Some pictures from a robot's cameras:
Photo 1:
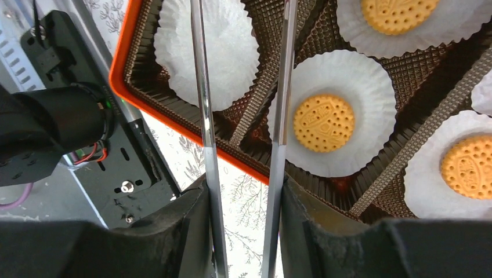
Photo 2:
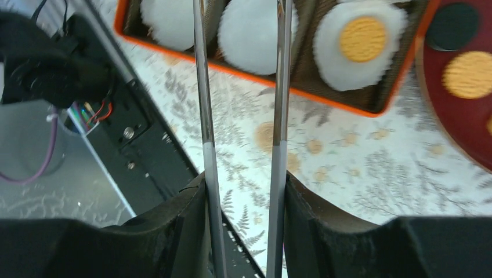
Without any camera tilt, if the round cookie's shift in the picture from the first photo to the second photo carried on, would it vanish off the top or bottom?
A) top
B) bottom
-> A)
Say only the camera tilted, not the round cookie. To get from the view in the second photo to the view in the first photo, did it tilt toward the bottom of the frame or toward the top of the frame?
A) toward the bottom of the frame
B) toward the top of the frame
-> B)
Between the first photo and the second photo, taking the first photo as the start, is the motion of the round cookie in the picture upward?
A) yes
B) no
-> A)
